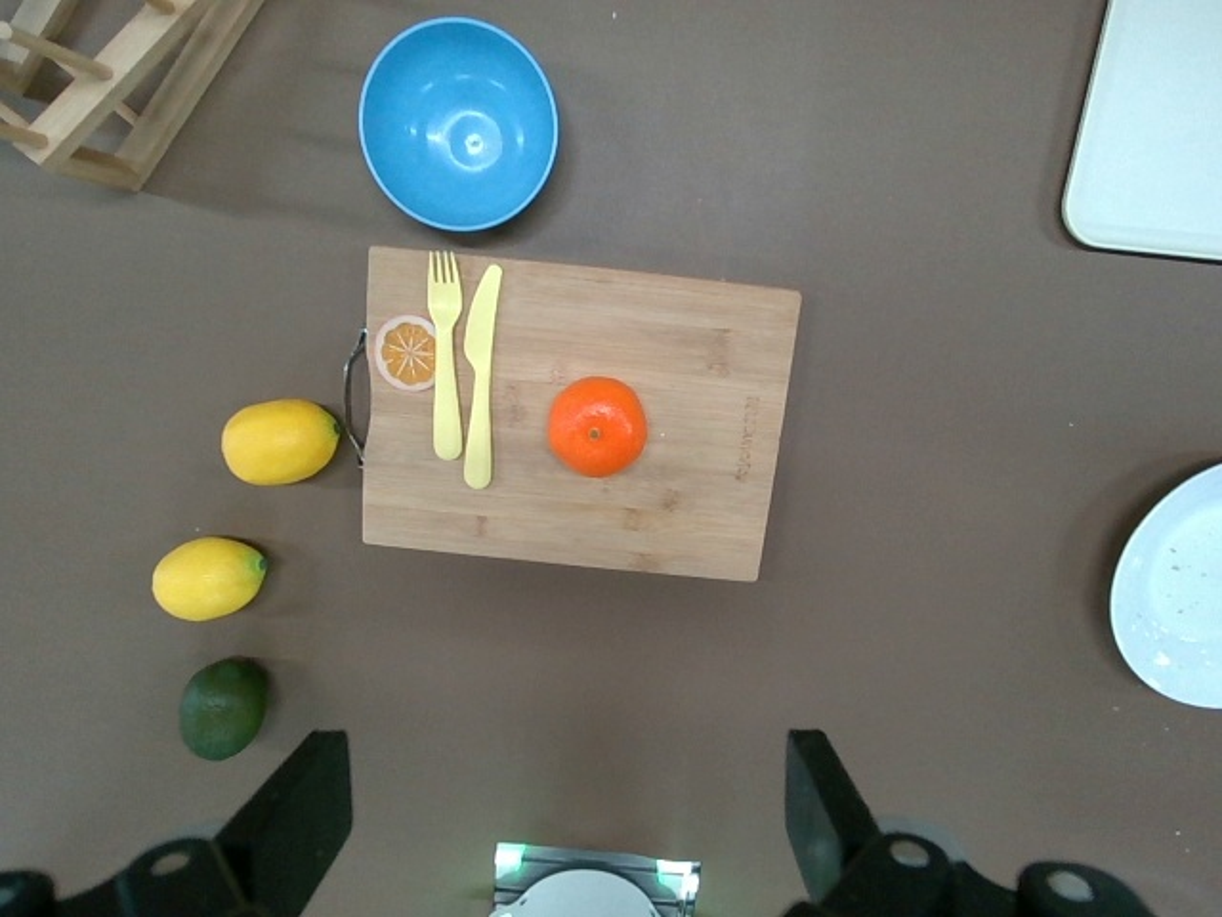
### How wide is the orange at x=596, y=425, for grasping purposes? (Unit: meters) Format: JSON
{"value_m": 0.071}

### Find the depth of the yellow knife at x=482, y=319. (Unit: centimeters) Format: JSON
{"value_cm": 56.5}

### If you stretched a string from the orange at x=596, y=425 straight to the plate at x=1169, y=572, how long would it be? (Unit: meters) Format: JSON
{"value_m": 0.511}

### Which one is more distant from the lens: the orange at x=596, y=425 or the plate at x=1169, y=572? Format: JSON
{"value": "plate"}

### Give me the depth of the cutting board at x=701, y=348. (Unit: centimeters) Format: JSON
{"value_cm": 57.4}

